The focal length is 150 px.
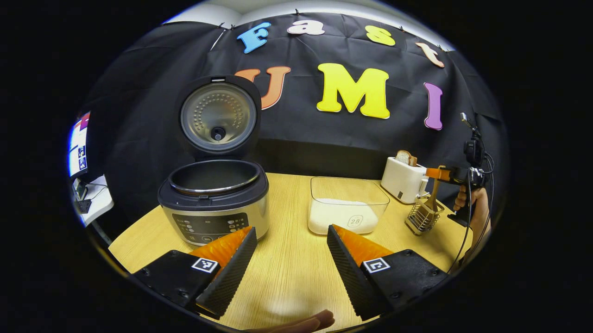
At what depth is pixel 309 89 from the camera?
22.01 inches

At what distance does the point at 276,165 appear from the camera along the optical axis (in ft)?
2.229

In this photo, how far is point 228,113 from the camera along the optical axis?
0.294m

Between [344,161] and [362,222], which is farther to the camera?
[344,161]

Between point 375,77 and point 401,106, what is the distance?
18.2 cm

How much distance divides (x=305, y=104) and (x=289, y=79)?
0.171 m

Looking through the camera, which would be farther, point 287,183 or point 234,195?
point 287,183

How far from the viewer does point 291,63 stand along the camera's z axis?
0.544 meters

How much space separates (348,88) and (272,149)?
46.1 cm

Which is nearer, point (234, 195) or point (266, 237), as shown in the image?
point (234, 195)

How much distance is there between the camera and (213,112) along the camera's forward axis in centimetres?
27.9

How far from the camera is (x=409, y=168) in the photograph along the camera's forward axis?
0.404 meters

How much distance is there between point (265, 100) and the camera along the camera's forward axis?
1.979 feet

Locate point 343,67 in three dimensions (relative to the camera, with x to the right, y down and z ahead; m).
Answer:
(0.212, -0.510, 0.480)

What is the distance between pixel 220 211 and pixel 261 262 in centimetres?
13.7

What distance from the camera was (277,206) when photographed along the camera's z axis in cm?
40.9

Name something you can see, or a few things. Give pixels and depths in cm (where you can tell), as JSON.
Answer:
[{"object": "spoon", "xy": [432, 198]}, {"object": "screen", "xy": [78, 145]}, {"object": "rice cooker", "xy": [214, 203], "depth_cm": 16.8}, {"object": "holder", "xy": [424, 216]}]

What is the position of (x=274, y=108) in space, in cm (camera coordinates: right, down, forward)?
(-9.6, -30.1, 60.5)
